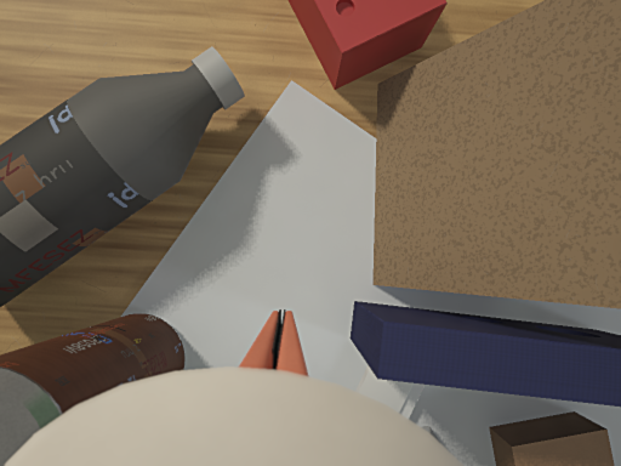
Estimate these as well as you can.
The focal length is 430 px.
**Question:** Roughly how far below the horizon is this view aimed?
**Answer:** 86 degrees.

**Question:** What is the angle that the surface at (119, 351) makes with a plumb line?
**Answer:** 0 degrees.

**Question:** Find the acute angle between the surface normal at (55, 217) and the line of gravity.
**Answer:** 41 degrees.

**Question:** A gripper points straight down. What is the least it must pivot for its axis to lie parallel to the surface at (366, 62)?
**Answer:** 0 degrees.

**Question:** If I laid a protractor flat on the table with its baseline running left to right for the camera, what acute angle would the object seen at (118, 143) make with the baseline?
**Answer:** 36 degrees.

